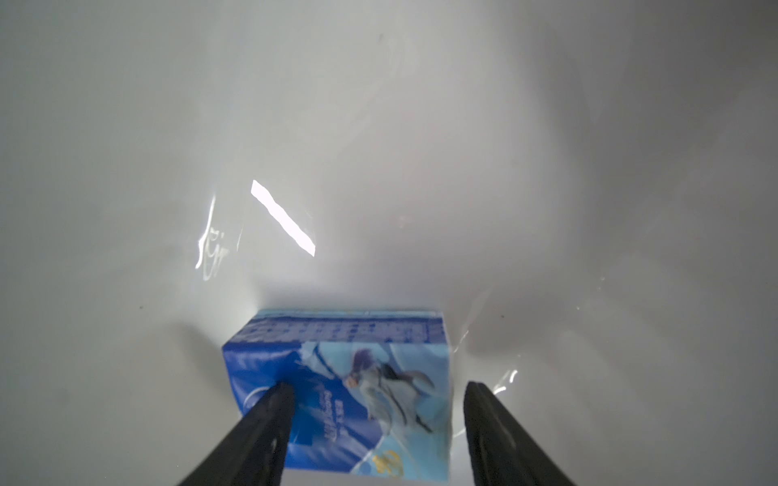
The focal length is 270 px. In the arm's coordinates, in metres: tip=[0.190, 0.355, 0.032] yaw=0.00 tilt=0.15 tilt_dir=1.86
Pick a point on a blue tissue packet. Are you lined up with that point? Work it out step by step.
Blue tissue packet: pixel (358, 349)
Spot straight below the gripper: (380, 398)
Offset right in the picture ≈ -0.007 m
Offset up in the picture ≈ 0.020 m
Picture right, in the arm's axes = (cos(yaw), sin(yaw)) = (cos(0.00), sin(0.00)) = (1.000, 0.000)
Picture up, in the arm's axes = (-sin(yaw), cos(yaw)) = (0.000, 1.000)
Move = offset right × picture right + offset up × picture up = -0.007 × (1.000, 0.000) + 0.020 × (0.000, 1.000) = (-0.007, 0.020) m
Goal = tip + move = (0.190, 0.355) + (-0.007, 0.020) = (0.183, 0.375) m
Length of the move = √((-0.007)² + 0.020²) = 0.021 m
Lined up (within 0.02 m)? 0.021 ≥ 0.02, so no
